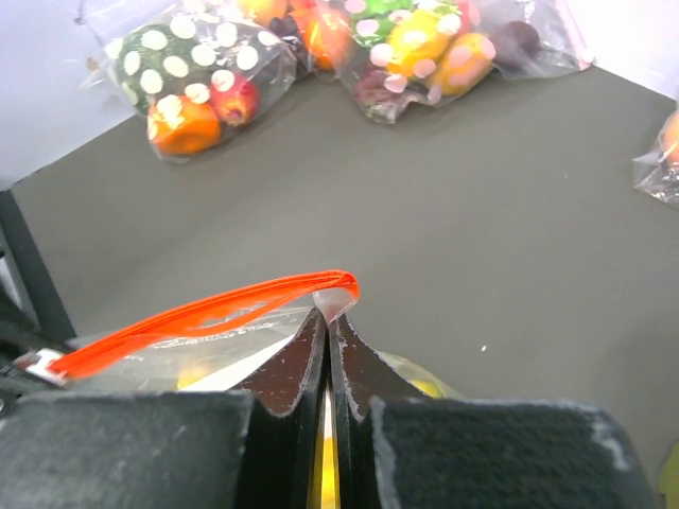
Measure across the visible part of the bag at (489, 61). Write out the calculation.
Actual size ≈ 33.5 cm
Edges: (333, 61), (590, 61)
Size in the image = 590 - 333 = 257 px
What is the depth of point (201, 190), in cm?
52.5
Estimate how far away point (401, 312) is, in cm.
40.3
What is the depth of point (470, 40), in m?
0.467
